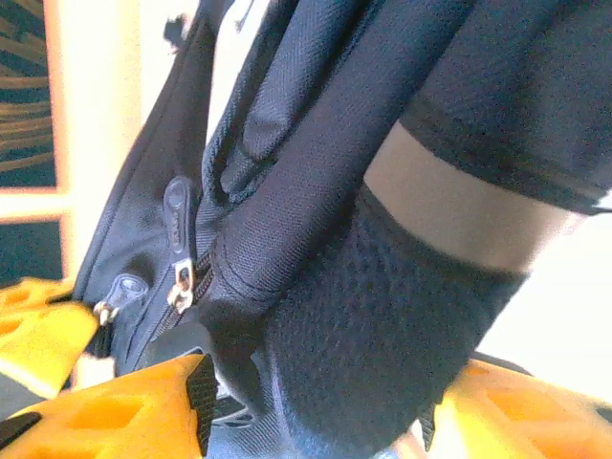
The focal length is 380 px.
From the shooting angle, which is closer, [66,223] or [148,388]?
[148,388]

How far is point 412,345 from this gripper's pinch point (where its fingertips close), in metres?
0.030

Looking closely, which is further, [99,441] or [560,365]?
[560,365]

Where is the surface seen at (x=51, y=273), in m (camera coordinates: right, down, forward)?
(-0.397, 0.063, 0.584)

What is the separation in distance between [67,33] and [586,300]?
0.663 meters

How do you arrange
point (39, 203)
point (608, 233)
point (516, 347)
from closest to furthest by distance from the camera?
point (608, 233) → point (516, 347) → point (39, 203)

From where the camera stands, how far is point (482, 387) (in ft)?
0.232

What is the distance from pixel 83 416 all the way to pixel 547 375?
7.42 inches

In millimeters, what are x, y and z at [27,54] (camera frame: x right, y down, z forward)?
(-378, -242, 508)

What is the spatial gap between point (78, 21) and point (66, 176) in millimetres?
221

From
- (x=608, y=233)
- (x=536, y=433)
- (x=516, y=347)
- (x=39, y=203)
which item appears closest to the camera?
(x=536, y=433)

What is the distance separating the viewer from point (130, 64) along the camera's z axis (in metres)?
0.578

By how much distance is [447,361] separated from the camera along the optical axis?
71mm

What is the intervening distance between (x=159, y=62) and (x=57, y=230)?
11.87 inches

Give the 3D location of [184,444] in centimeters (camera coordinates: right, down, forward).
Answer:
(-2.4, 4.1, 7.3)

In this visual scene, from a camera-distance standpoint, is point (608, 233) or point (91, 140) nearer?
point (608, 233)

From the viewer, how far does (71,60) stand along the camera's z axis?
0.537m

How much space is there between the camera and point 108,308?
6.94 inches

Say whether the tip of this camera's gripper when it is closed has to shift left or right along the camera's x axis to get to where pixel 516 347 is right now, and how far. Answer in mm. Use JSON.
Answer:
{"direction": "right", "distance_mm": 101}

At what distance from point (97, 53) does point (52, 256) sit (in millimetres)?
315

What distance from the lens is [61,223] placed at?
576mm

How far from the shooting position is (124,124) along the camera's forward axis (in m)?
0.592

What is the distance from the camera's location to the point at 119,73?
1.880 ft

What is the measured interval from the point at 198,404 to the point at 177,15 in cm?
47.9

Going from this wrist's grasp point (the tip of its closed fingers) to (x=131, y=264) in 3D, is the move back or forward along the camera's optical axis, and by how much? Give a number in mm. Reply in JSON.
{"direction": "forward", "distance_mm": 78}

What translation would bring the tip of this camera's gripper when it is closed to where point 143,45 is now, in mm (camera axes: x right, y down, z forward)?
(-233, -303, 441)

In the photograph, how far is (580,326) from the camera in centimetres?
16.2
